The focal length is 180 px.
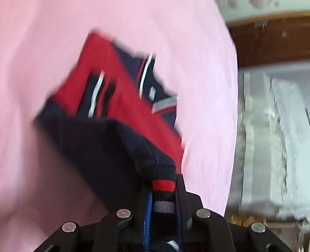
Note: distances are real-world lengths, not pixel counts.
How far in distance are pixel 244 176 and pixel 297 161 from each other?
60.8 cm

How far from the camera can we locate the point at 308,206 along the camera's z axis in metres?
1.06

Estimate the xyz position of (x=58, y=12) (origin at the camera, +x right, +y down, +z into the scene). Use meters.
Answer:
(-0.157, -0.182, 0.216)

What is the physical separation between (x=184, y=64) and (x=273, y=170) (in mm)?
1324

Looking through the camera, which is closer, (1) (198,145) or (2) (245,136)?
(1) (198,145)

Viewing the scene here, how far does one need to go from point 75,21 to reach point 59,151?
8.35 inches

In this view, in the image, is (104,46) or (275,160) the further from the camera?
(275,160)

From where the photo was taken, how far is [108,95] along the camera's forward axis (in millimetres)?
292

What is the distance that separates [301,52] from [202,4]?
2.43 metres

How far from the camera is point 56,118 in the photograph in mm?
202

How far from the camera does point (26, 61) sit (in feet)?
0.60

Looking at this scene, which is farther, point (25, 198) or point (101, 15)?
point (101, 15)

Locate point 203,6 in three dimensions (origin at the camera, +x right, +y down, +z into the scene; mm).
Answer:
(274, -712, 871)

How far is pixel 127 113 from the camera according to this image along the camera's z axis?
325mm

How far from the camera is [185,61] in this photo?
57.2cm

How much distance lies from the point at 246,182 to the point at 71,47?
1.55m

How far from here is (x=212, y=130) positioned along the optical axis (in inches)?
28.99

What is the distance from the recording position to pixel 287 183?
3.999ft

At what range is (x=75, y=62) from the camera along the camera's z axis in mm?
251

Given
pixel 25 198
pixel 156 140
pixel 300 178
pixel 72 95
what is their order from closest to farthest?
pixel 25 198 < pixel 72 95 < pixel 156 140 < pixel 300 178

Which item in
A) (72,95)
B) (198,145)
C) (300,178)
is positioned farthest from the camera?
(300,178)

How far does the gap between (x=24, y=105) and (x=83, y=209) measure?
0.17 m

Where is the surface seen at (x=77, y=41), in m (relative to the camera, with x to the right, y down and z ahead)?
(-0.127, -0.139, 0.253)
